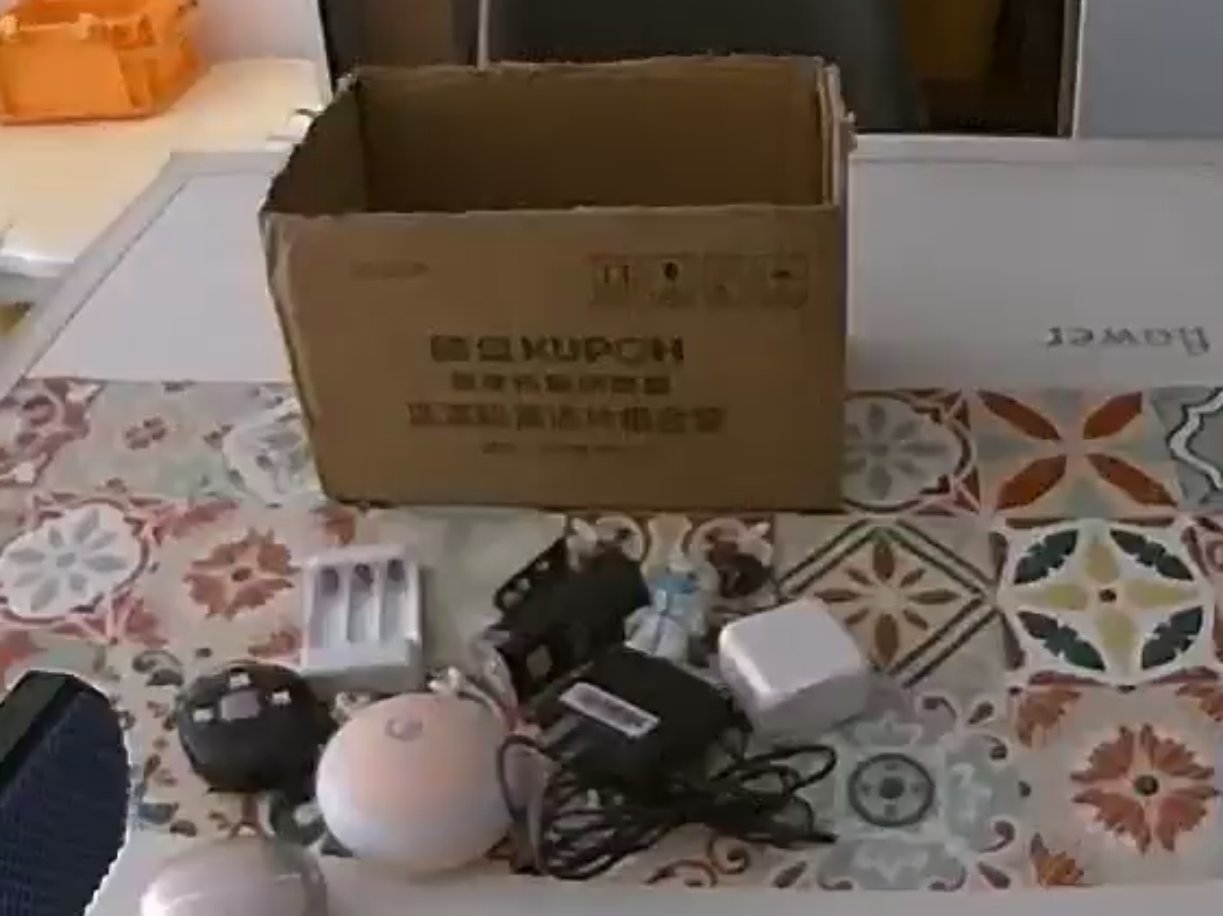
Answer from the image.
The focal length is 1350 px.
With respect to the white charger cube at pixel (795,673), the cardboard box at pixel (566,281) is positioned to the left in the frame.
Vertical direction of the white charger cube at pixel (795,673) from the cardboard box at pixel (566,281) in the frame: down
